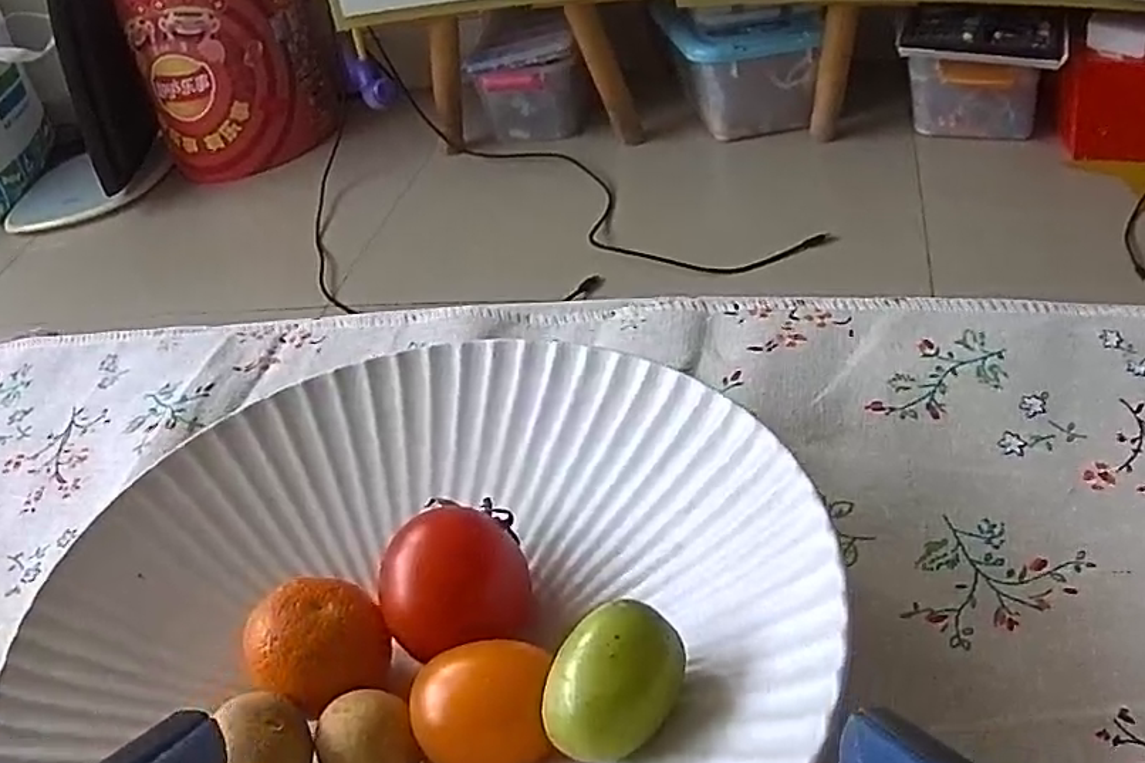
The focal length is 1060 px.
Q: If you use the white ribbed bowl at (398, 394) as a reference, is the green fruit at (614, 678) on the left or the right in the photo?
A. left B. right
A: B
Q: is the green fruit at (614, 678) more than 1 cm across
A. Yes B. No
A: A
Q: If the green fruit at (614, 678) stays put, which way does the mandarin go to reach it, right or left?
A. left B. right
A: B
